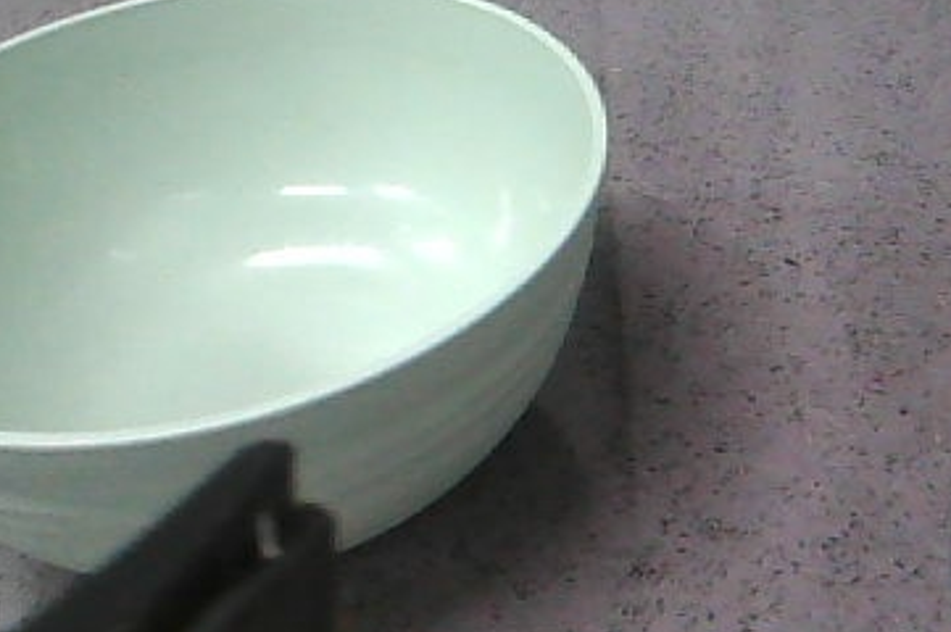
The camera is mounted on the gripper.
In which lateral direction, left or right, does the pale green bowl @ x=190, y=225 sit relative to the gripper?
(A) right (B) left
(B) left

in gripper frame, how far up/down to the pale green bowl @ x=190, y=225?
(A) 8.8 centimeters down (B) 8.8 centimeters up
(A) 8.8 centimeters down

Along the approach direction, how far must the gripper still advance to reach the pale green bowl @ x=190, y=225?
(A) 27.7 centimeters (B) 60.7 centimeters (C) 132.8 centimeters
(A) 27.7 centimeters

